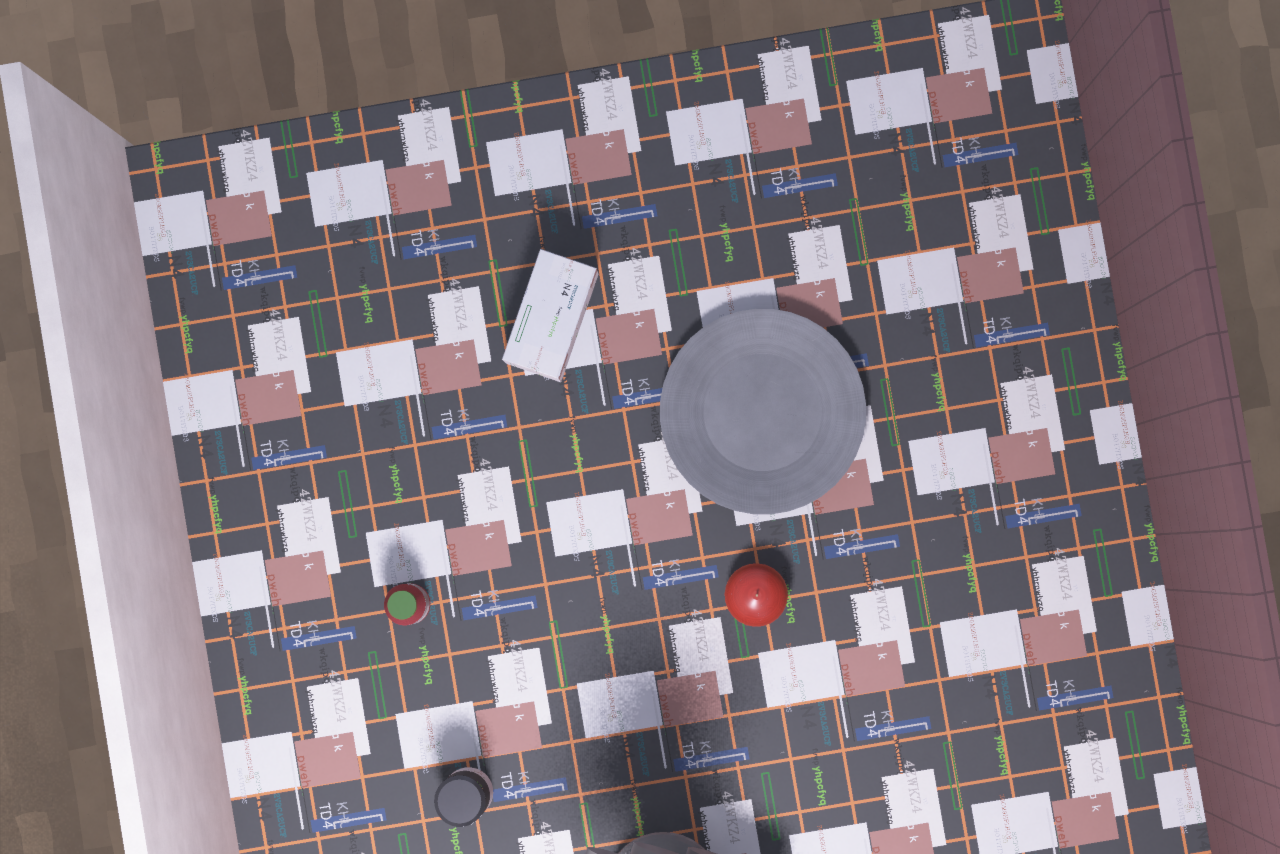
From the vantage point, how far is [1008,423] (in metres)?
3.399

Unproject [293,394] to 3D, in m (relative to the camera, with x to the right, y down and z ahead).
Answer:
(-0.374, -0.035, 3.414)

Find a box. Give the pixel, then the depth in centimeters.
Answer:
(550, 315), 334.0 centimeters

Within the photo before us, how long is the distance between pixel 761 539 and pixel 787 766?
0.245 m

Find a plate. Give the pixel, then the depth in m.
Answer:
(762,411), 3.400 m

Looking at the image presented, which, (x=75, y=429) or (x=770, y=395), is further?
(x=770, y=395)

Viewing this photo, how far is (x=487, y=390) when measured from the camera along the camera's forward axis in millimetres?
3410

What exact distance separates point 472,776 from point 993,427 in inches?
26.45

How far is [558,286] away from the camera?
10.960 feet

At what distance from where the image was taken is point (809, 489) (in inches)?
133.12

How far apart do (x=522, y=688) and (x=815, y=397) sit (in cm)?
44.4

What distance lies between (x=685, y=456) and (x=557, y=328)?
19.8 cm

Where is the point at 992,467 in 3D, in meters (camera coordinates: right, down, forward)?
(0.379, 0.044, 3.397)

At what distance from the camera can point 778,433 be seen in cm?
339.9

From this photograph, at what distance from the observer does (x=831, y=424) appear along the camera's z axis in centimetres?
339.4

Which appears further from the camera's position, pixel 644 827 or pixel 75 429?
pixel 644 827

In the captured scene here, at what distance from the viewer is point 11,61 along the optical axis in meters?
4.172

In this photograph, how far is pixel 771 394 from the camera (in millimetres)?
3401
